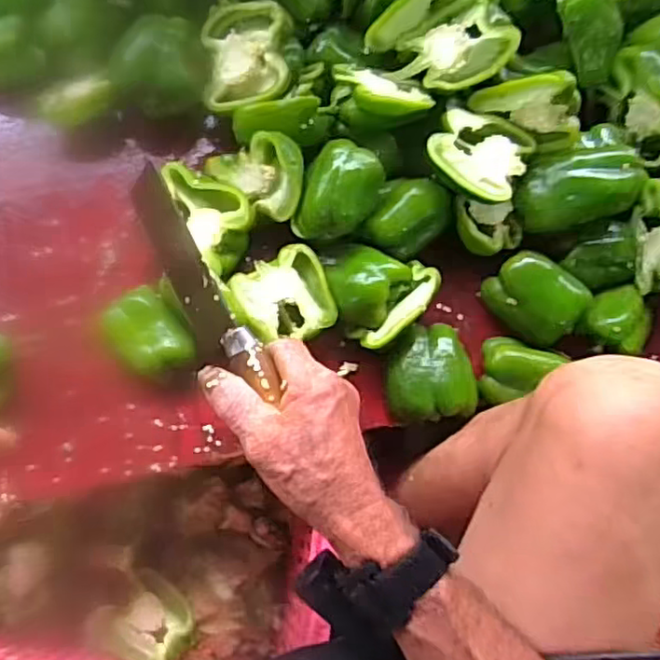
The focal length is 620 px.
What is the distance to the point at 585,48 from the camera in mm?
599

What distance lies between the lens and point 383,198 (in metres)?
0.56

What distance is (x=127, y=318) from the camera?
501 mm

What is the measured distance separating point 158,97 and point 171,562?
0.46 meters

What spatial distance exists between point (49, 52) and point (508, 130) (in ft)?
1.34

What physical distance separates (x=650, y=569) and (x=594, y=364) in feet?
0.37

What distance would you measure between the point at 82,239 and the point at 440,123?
33.3cm

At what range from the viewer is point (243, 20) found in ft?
1.85

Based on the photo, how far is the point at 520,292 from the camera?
0.56 meters

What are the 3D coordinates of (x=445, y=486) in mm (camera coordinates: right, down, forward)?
(83, 122, 503)

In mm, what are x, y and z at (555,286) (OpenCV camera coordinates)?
(177, -34, 561)

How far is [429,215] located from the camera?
0.57m

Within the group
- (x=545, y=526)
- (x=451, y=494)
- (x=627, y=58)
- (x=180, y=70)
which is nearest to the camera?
(x=545, y=526)

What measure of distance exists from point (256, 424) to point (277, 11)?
36.9 cm

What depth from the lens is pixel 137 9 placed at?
1.852ft

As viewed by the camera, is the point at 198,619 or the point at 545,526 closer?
the point at 545,526

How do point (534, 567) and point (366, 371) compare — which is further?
point (366, 371)

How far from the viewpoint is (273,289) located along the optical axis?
1.736 ft

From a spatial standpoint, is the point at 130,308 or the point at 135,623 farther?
the point at 135,623

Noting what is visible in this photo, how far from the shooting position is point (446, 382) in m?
0.53

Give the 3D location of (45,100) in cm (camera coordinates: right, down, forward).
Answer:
(-26.7, -21.3, 55.2)

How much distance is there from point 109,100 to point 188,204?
0.13m

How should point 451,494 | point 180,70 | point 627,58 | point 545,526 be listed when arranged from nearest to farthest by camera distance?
1. point 545,526
2. point 451,494
3. point 180,70
4. point 627,58
